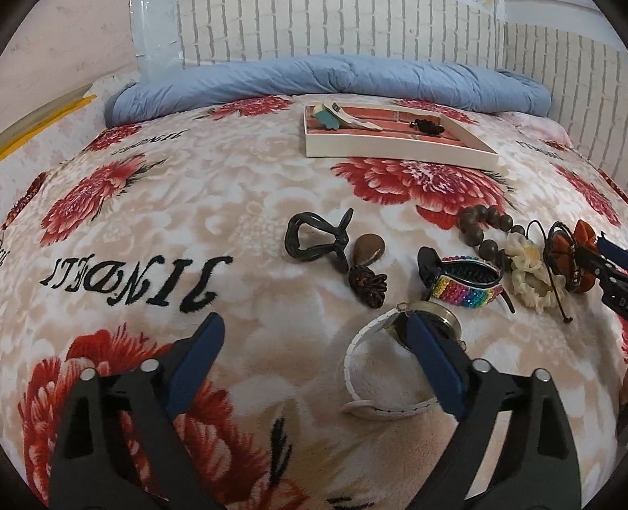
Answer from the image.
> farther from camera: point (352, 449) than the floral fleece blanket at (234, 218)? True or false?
False.
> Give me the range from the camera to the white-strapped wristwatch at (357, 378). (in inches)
5
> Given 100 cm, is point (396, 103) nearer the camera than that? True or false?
True.
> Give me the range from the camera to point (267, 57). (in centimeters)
92
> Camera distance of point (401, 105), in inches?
25
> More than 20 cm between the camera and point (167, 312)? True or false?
False.
